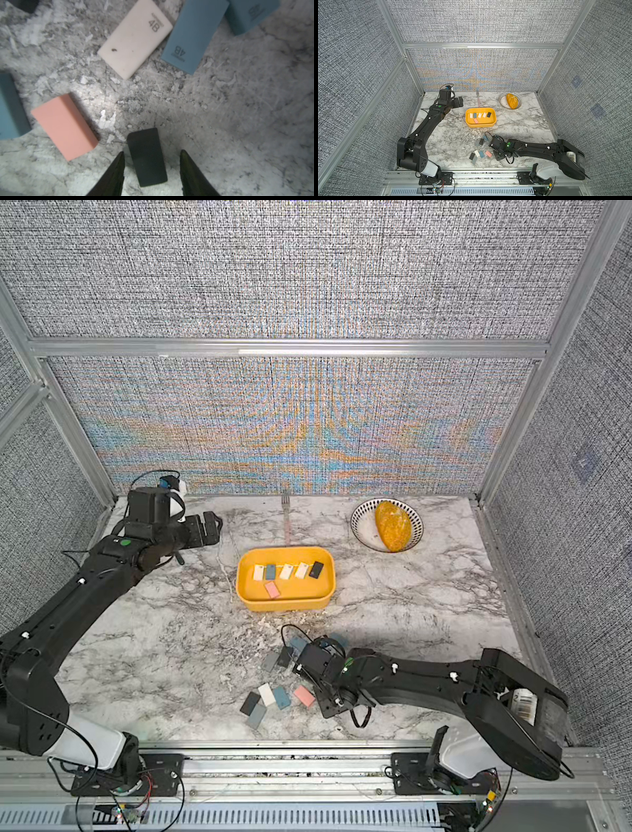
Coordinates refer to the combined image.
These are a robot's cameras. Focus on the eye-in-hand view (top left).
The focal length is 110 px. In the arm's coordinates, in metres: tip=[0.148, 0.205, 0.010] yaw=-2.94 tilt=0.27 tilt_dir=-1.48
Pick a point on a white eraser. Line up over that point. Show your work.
White eraser: at (136, 37)
Spot straight below the gripper: (153, 158)
Gap right in the image ≈ -0.012 m
Gap up in the image ≈ 0.087 m
Image right, in the arm's axes = (cos(yaw), sin(yaw)) = (cos(-2.94), sin(-2.94)) = (-0.980, -0.200)
Image up, in the arm's axes = (-sin(yaw), cos(yaw)) = (0.200, -0.980)
Move = gap right × image right + gap up × image up = -0.012 × (-0.980, -0.200) + 0.087 × (0.200, -0.980) = (0.029, -0.083) m
Target = tip + move = (0.148, 0.205) + (0.029, -0.083) = (0.177, 0.122) m
Distance to move = √(0.029² + (-0.083)²) = 0.088 m
Lined up before moving (within 0.02 m)? 0.088 ≥ 0.02, so no
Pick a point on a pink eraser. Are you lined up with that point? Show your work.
Pink eraser: at (64, 125)
Spot straight below the gripper: (153, 158)
Gap right in the image ≈ -0.065 m
Gap up in the image ≈ 0.032 m
Image right, in the arm's axes = (cos(yaw), sin(yaw)) = (cos(-2.94), sin(-2.94)) = (-0.980, -0.200)
Image up, in the arm's axes = (-sin(yaw), cos(yaw)) = (0.200, -0.980)
Move = gap right × image right + gap up × image up = -0.065 × (-0.980, -0.200) + 0.032 × (0.200, -0.980) = (0.070, -0.018) m
Target = tip + move = (0.148, 0.205) + (0.070, -0.018) = (0.218, 0.187) m
Distance to move = √(0.070² + (-0.018)²) = 0.072 m
Lined up (within 0.02 m)? 0.072 ≥ 0.02, so no
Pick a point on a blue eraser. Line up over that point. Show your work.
Blue eraser: at (192, 37)
Spot straight below the gripper: (153, 158)
Gap right in the image ≈ 0.024 m
Gap up in the image ≈ 0.088 m
Image right, in the arm's axes = (cos(yaw), sin(yaw)) = (cos(-2.94), sin(-2.94)) = (-0.980, -0.200)
Image up, in the arm's axes = (-sin(yaw), cos(yaw)) = (0.200, -0.980)
Move = gap right × image right + gap up × image up = 0.024 × (-0.980, -0.200) + 0.088 × (0.200, -0.980) = (-0.006, -0.091) m
Target = tip + move = (0.148, 0.205) + (-0.006, -0.091) = (0.142, 0.114) m
Distance to move = √((-0.006)² + (-0.091)²) = 0.091 m
Lined up before moving (within 0.02 m)? 0.091 ≥ 0.02, so no
